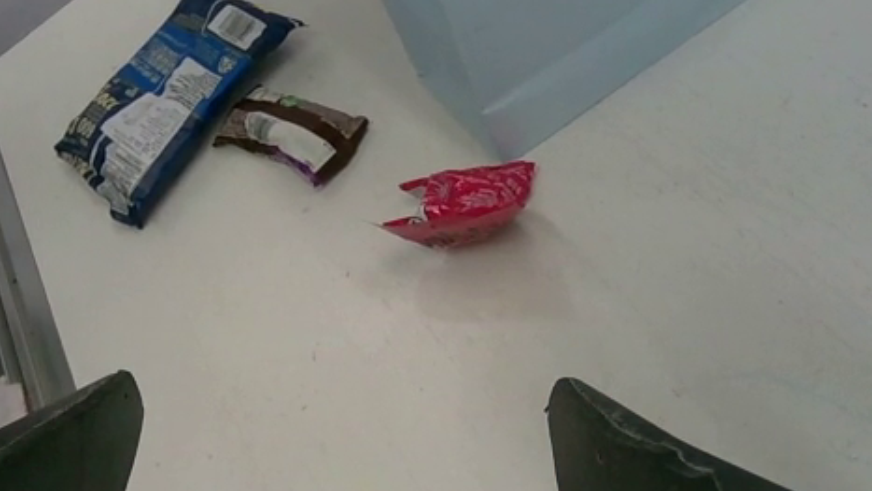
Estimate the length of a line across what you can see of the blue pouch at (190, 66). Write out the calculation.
Real size ≈ 18.9 cm
Edge pixels: (94, 189), (243, 0)
Apparent size = √((243 − 94)² + (189 − 0)²) = 241 px
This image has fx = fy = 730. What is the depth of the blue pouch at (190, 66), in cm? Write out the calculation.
Distance from the camera = focal length × real size ÷ apparent size = 730 × 18.9 ÷ 241 = 57.2 cm
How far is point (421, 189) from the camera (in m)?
0.449
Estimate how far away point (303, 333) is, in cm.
45.4
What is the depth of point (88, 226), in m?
0.583
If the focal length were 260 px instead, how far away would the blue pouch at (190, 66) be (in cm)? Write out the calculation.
Distance from the camera = focal length × real size ÷ apparent size = 260 × 18.9 ÷ 241 = 20.4 cm
